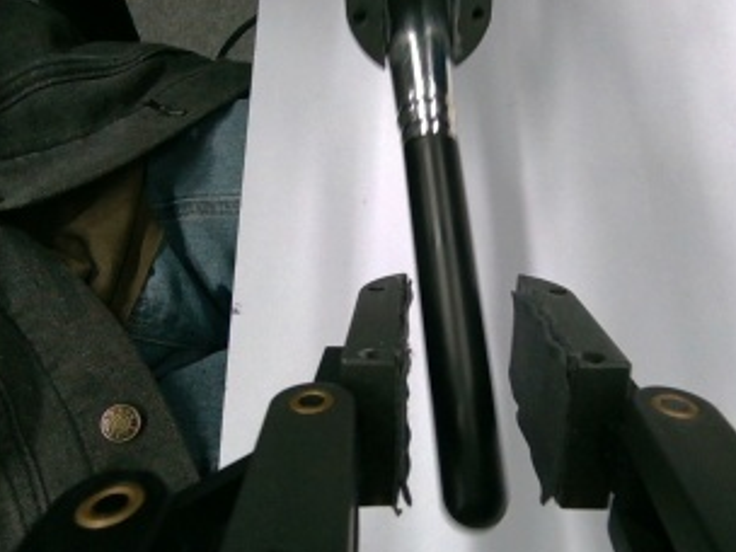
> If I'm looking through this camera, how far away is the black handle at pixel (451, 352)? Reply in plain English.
The z-distance from the camera to the black handle at pixel (451, 352) is 86 mm.
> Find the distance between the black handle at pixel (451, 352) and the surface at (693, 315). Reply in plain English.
As the crow flies, the black handle at pixel (451, 352) to the surface at (693, 315) is 123 mm.
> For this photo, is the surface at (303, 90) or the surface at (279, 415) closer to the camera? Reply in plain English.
The surface at (303, 90) and the surface at (279, 415) differ in depth, and the closer of them is the surface at (279, 415).
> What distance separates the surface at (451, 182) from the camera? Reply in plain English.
The estimated depth of the surface at (451, 182) from the camera is 92 mm.
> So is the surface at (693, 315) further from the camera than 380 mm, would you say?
No
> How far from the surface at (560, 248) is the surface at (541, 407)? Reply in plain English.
Measured point to point, the surface at (541, 407) and the surface at (560, 248) are 107 mm apart.
